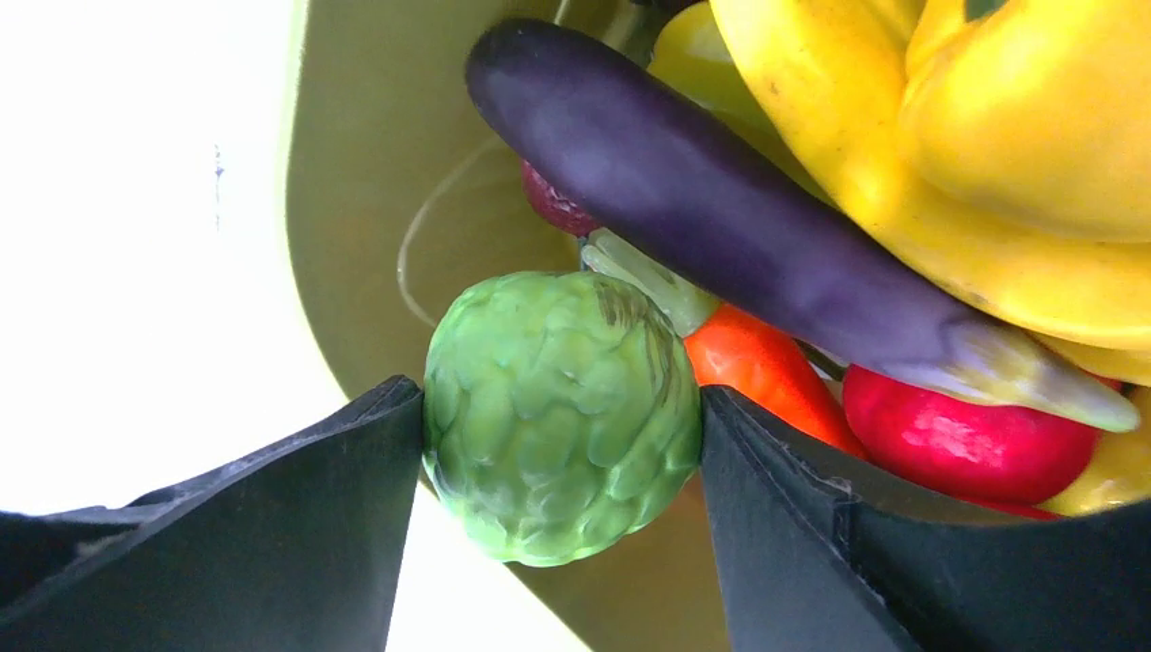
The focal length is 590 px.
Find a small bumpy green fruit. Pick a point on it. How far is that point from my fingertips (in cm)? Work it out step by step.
Where the fingertips would meet: at (561, 395), depth ~ 14.9 cm
Small bumpy green fruit: at (558, 416), depth ~ 11.5 cm
Ahead = object depth - fingertip depth = 11.5 - 14.9 = -3.4 cm
Right of the fingertips ~ 0.0 cm
Down from the fingertips ~ 0.0 cm
Straight-line distance = sqrt(ahead**2 + right**2 + down**2) = sqrt((-3.4)**2 + 0.0**2 + 0.0**2) = 3.4 cm
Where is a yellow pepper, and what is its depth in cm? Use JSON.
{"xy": [977, 122], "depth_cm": 9.6}
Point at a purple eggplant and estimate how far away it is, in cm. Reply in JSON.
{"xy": [732, 216], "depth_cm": 15.8}
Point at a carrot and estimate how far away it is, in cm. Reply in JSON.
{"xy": [760, 366], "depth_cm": 22.0}
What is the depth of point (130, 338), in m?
0.53
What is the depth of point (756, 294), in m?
0.16
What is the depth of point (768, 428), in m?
0.11
